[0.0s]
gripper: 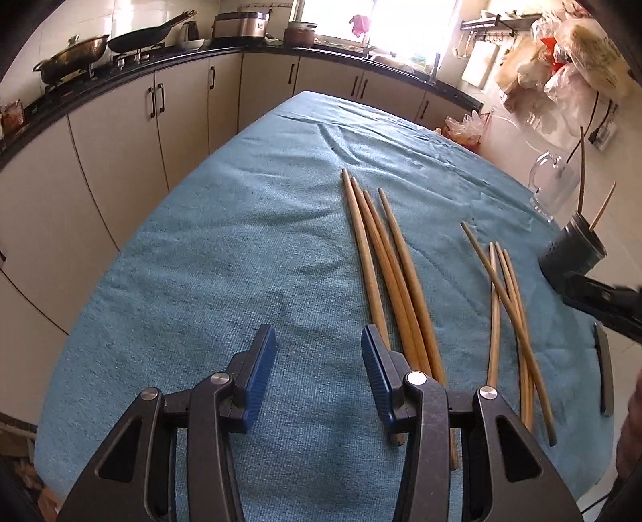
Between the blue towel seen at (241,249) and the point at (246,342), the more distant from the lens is the blue towel seen at (241,249).
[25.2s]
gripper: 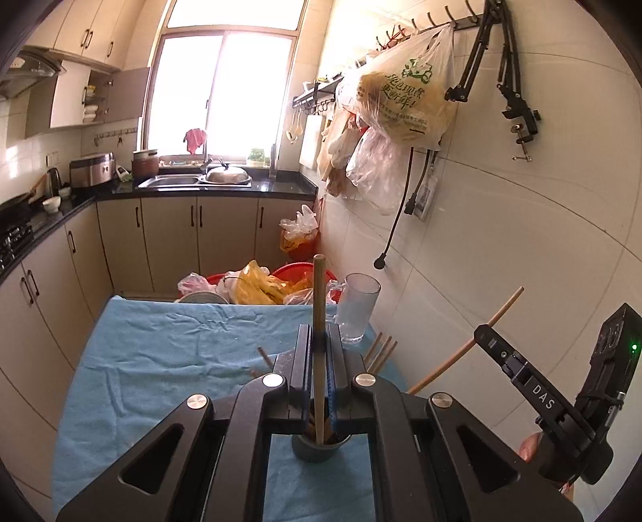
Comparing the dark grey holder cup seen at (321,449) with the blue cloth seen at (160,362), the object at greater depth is the blue cloth.
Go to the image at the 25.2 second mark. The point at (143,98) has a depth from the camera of 1.182 meters.
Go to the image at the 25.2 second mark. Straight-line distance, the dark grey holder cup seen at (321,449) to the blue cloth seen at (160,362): 0.353 meters.
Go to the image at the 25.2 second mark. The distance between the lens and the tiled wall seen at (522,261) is 0.333 meters.
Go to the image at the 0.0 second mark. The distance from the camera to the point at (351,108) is 0.426 meters.
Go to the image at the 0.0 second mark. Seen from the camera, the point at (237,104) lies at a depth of 1.282 meters.
